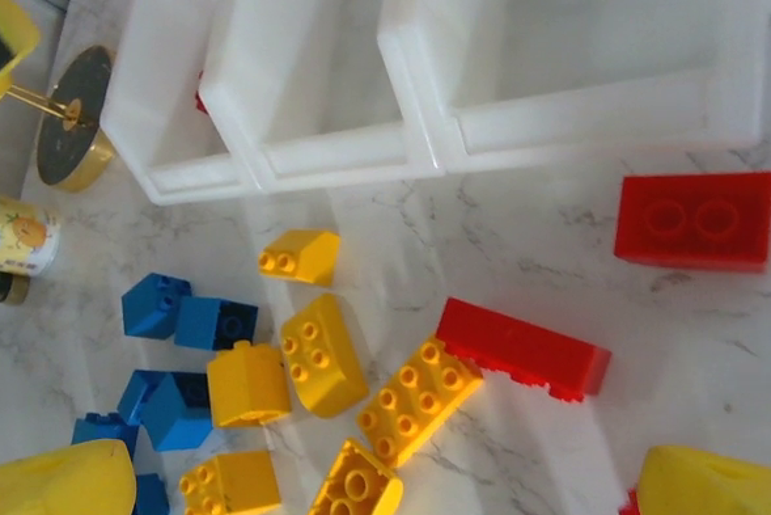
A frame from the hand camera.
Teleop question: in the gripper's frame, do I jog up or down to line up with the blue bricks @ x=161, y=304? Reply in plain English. Go down.
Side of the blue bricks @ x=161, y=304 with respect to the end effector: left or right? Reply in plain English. From what I can see, left.
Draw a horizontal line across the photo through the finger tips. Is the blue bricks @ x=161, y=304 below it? No.
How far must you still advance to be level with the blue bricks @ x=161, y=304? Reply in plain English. 9 inches more.
